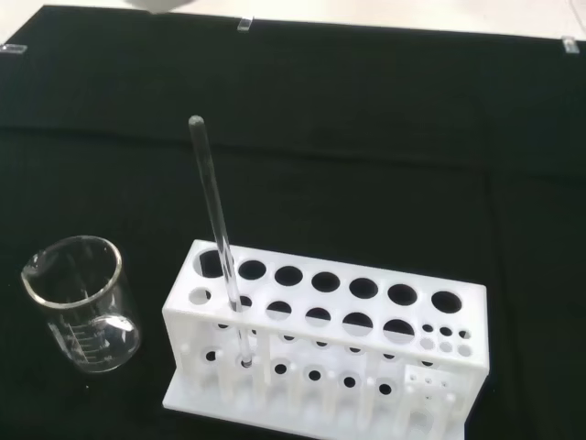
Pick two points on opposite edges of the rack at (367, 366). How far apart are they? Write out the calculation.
Real size: about 22.7 cm
Edges: (165, 324), (487, 375)
Size in pixels = sqrt((487 - 165)^2 + (375 - 324)^2) = 326 px
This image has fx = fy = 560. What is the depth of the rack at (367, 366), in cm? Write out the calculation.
Depth = focal length * real size / size in pixels = 560 * 22.7 / 326 = 39.0 cm
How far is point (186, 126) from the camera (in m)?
0.705
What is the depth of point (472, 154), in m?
0.666
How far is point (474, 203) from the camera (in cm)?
60.6
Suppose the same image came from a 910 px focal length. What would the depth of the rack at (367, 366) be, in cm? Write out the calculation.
Depth = focal length * real size / size in pixels = 910 * 22.7 / 326 = 63.4 cm
